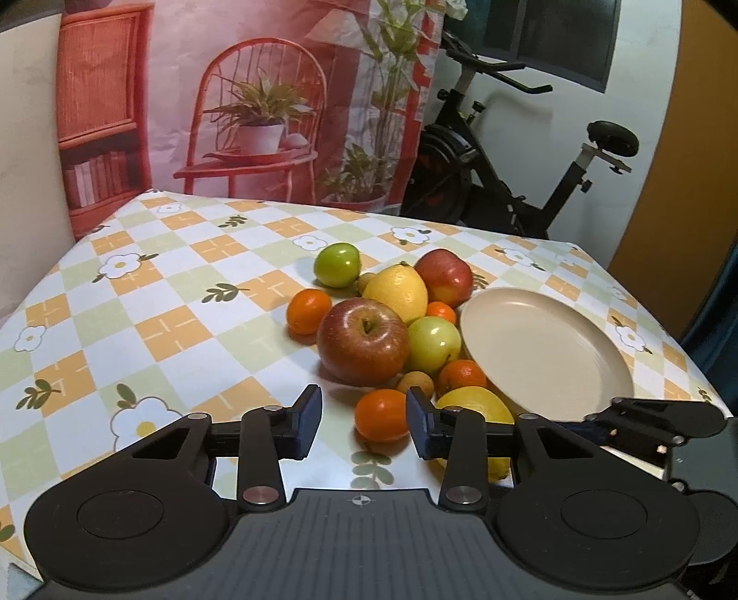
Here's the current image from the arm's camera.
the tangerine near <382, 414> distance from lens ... 20.0 centimetres
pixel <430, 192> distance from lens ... 141.0 centimetres
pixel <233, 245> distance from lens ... 39.3 centimetres
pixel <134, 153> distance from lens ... 58.7 centimetres
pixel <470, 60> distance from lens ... 90.6 centimetres
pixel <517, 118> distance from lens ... 126.5 centimetres
